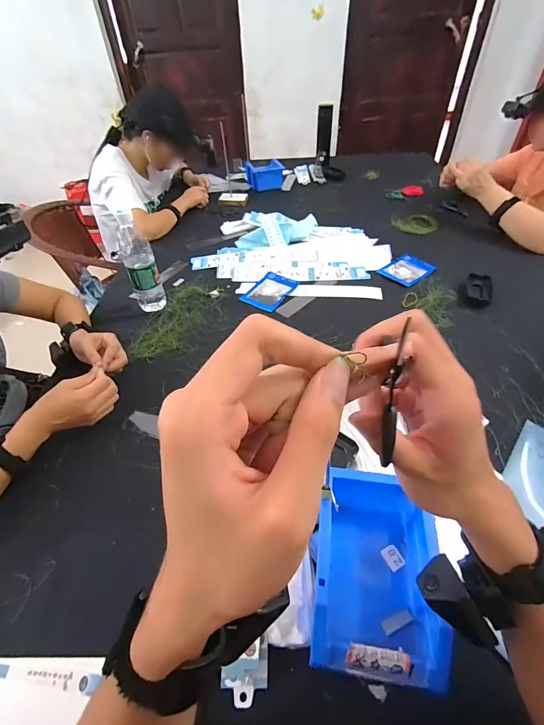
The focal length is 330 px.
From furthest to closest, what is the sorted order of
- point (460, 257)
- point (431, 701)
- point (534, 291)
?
point (460, 257)
point (534, 291)
point (431, 701)

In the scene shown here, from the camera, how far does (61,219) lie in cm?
140.2

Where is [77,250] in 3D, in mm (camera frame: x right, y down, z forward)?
(-862, -496, 1481)

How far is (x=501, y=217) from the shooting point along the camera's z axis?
1.046m

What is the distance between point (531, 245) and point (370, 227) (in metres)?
0.486

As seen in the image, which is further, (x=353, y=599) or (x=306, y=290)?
(x=306, y=290)

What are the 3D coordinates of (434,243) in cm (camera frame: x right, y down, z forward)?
(52.4, -38.3, 107.4)

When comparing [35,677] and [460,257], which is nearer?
[35,677]

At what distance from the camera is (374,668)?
0.321 meters

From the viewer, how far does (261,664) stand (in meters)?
0.351

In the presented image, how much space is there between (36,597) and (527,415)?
770mm

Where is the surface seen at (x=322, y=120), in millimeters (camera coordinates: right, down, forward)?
(246, -1177, 1620)

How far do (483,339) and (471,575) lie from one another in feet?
1.910

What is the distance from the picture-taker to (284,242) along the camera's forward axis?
3.311 ft

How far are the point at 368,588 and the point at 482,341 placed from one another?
53.6 centimetres

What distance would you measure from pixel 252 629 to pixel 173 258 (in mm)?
1052

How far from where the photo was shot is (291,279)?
2.864ft

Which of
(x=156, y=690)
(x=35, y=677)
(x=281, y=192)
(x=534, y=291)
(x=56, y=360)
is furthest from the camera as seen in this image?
(x=281, y=192)

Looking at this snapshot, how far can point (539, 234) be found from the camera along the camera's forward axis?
1.006 m

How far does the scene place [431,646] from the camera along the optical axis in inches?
12.60

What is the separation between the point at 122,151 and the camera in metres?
1.204

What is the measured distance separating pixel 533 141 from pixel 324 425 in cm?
146.5

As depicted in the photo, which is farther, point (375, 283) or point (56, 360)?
point (375, 283)
